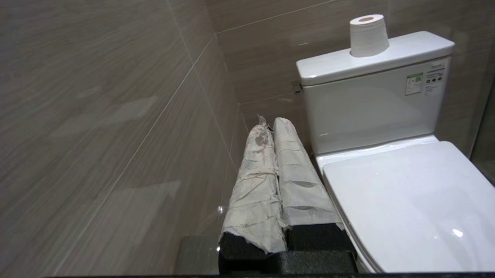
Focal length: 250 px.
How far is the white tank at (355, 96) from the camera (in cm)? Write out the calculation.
Physical size ≈ 40.6 cm
Edge pixels: (306, 106), (447, 78)
Apparent size = √((447 - 306)² + (106 - 78)²) = 144 px
Distance = focal length × physical size / apparent size = 250 × 40.6 / 144 = 70.5 cm
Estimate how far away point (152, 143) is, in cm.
38.7
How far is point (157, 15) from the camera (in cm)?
48.1
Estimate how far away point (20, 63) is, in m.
0.210
